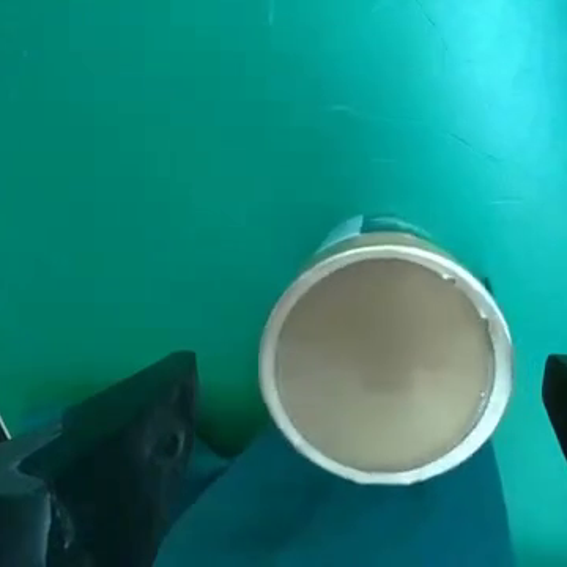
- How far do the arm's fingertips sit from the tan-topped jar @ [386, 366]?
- 8 mm
